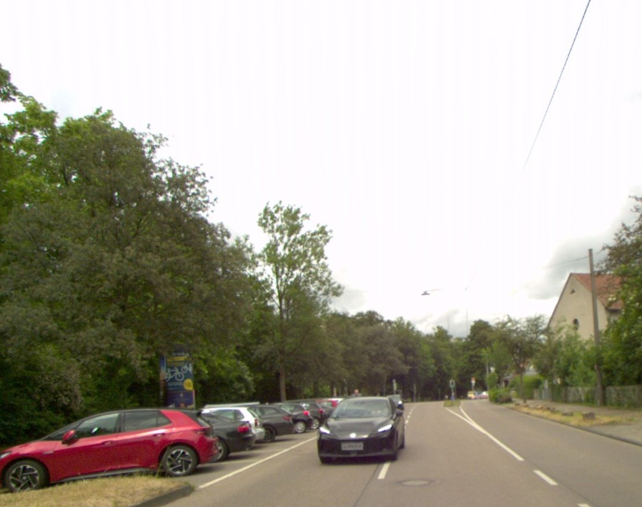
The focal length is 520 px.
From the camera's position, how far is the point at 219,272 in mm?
21679

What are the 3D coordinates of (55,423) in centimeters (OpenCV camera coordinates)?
(-1096, 721, 2338)

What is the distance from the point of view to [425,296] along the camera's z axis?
3157 centimetres

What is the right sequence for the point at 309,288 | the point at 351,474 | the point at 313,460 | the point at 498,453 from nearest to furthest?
the point at 351,474, the point at 498,453, the point at 313,460, the point at 309,288

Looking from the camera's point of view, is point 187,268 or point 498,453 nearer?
point 498,453

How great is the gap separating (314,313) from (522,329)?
50.5 feet

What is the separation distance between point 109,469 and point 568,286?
204 feet

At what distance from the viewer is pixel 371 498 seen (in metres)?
7.63

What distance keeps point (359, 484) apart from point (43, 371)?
19177mm

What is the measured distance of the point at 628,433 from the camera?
14.2 meters

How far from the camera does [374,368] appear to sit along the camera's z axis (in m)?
60.6

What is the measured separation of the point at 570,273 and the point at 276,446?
54.7 m

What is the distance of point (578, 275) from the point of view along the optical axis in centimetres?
6075

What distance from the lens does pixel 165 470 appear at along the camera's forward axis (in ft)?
35.7

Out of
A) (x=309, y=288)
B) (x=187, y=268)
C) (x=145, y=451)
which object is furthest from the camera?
(x=309, y=288)

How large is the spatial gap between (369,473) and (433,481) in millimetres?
1920

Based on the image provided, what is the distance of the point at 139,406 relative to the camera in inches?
1176

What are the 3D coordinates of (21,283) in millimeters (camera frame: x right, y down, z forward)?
(-8479, 1100, 17422)

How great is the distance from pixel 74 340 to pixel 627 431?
16951 millimetres

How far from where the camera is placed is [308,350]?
38.6 meters

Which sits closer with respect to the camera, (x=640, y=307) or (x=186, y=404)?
(x=640, y=307)

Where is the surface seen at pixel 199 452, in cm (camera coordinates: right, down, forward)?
(-254, 417, 1110)

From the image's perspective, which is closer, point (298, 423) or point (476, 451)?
point (476, 451)
